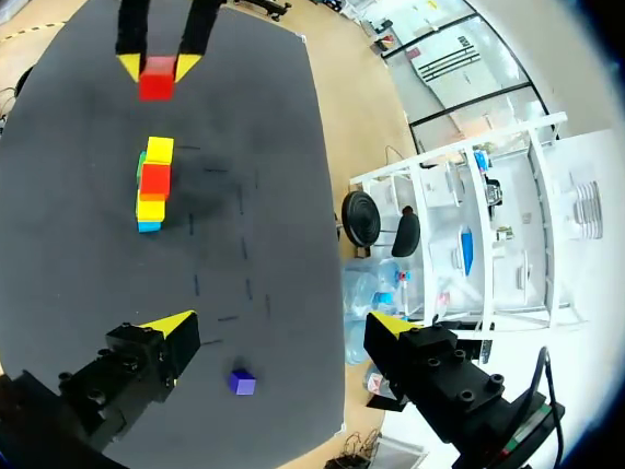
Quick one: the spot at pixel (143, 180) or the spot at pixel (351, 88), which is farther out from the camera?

spot at pixel (351, 88)

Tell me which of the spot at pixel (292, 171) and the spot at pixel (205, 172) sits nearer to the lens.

spot at pixel (205, 172)

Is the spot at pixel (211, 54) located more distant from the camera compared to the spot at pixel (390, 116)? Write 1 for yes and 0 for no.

0

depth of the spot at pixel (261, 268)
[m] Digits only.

0.369

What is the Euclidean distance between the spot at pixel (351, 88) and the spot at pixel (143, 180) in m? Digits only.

2.522

